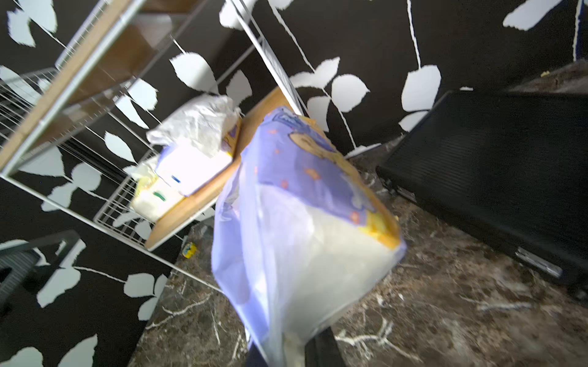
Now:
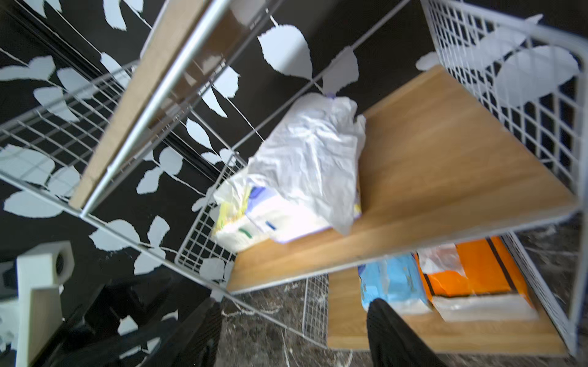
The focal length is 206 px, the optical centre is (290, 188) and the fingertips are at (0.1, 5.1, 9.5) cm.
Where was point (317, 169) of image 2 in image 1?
[196, 127]
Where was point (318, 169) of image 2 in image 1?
[197, 127]
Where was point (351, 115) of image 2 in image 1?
[228, 106]
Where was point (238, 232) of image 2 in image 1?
[153, 196]
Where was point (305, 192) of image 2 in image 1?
[187, 137]
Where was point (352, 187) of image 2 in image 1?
[218, 136]
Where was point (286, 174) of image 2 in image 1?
[176, 131]
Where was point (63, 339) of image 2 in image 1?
out of view
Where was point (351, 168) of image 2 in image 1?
[219, 128]
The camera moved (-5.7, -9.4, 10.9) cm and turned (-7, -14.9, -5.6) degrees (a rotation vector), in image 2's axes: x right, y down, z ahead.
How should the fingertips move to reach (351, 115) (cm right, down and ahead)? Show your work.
Match in image 1: (228, 106)
Lens distortion: small
With the camera's turn undone = (228, 106) rotated by (7, 14.9, 5.6) degrees = (291, 76)
Parallax in x = 291 - 351 = -60 px
Pixels from centre = 291 - 290 = 1 px
Depth = (focal length * move right - pixels from centre * move ahead) / parallax = (206 * (-5.7) - 1 * 10.9) / (-60) = (-1174.2 - 10.9) / (-60) = -1185.1 / (-60) = 19.8 cm
Right of the camera: about 5.8 cm
Down from the camera: about -6.6 cm
Offset = (right, down, depth) - fingertips = (5.8, -6.6, 19.8) - (0.1, 5.1, 9.5) = (5.7, -11.7, 10.3) cm
Would the fingertips close on that exact spot? no
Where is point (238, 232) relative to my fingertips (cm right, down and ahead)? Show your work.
Match in image 1: (153, 196)
Lens distortion: small
With the camera's turn undone = (153, 196) rotated by (7, 14.9, 5.6) degrees = (221, 162)
Parallax in y = 162 - 232 = -70 px
Pixels from centre = 162 - 188 = -26 px
Depth = (focal length * move down - pixels from centre * move ahead) / parallax = (206 * (-9.4) - (-26) * 10.9) / (-70) = (-1936.4 - (-283.4)) / (-70) = -1653 / (-70) = 23.6 cm
Right of the camera: about -6.0 cm
Down from the camera: about 4.7 cm
Offset = (right, down, depth) - fingertips = (-6.0, 4.7, 23.6) - (0.1, 5.1, 9.5) = (-6.1, -0.4, 14.1) cm
Would the fingertips close on that exact spot? no
